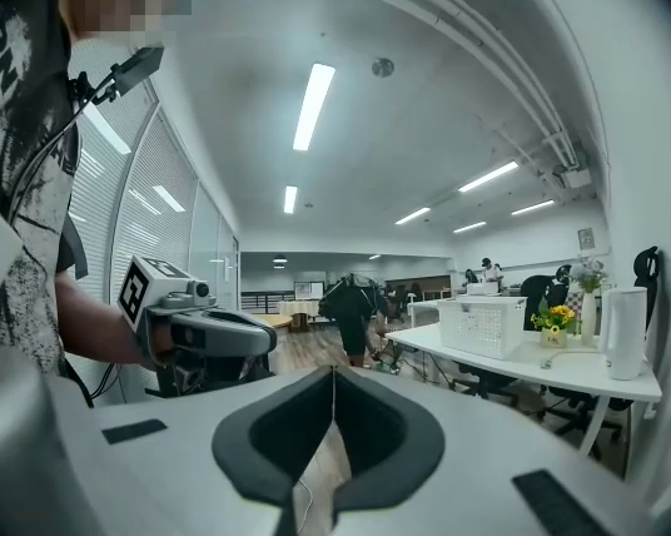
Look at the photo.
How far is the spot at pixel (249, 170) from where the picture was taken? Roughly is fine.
359 centimetres
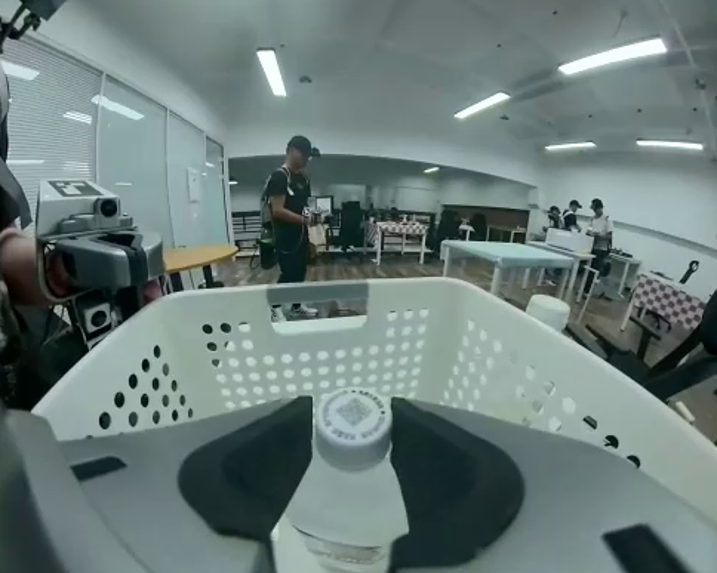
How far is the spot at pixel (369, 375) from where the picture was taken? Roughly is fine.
20 centimetres
